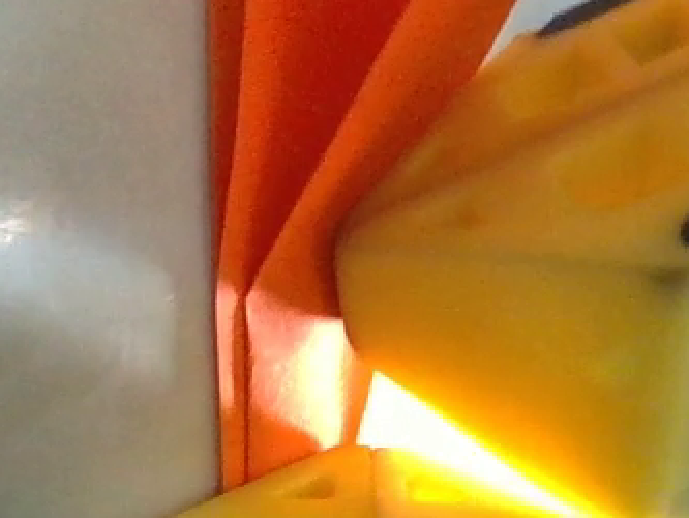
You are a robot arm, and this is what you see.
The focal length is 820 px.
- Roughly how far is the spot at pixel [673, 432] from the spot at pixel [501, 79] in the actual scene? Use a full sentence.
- The spot at pixel [501, 79] lies at a distance from the spot at pixel [673, 432] of about 1.6 in.
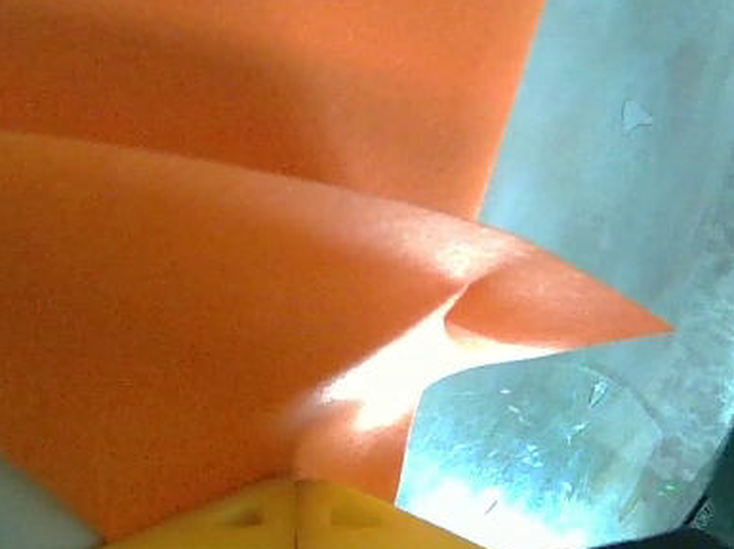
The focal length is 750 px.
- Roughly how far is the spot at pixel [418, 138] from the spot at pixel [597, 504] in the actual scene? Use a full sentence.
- The spot at pixel [597, 504] lies at a distance from the spot at pixel [418, 138] of about 6.7 in.
